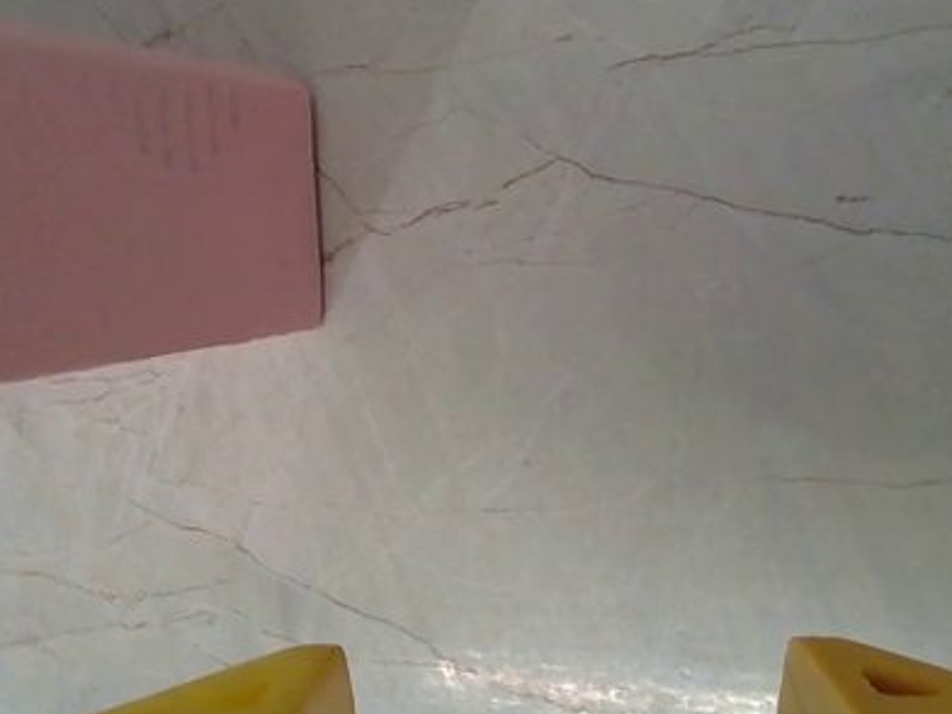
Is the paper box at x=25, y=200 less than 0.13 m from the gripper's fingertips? Yes.
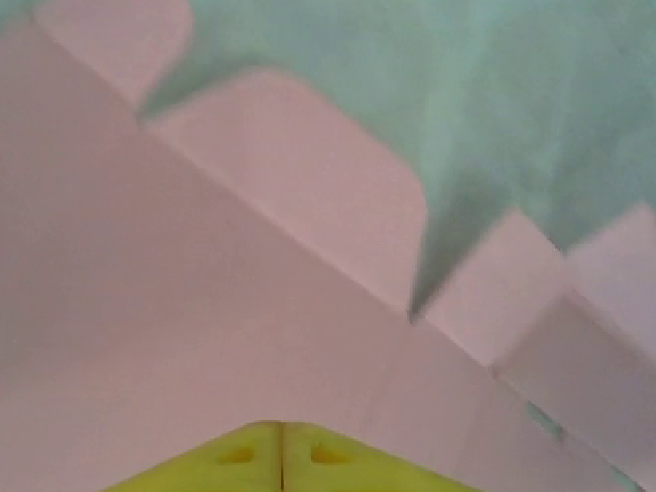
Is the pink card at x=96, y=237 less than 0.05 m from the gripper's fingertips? No.
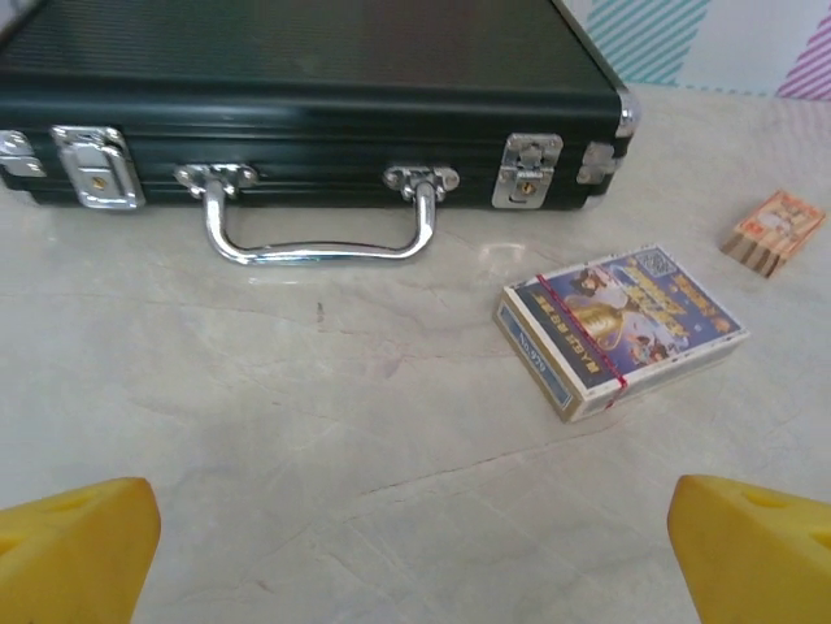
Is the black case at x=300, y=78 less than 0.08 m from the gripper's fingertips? No.
